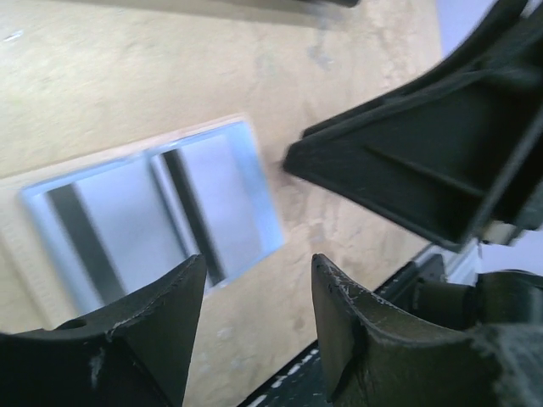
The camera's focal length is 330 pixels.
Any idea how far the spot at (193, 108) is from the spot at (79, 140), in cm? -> 7.1
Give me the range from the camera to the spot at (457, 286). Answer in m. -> 0.379
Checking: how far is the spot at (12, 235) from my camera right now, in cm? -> 14.4
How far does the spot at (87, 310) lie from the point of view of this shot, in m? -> 0.163
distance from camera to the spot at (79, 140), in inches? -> 6.5
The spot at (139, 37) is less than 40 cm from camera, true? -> Yes.
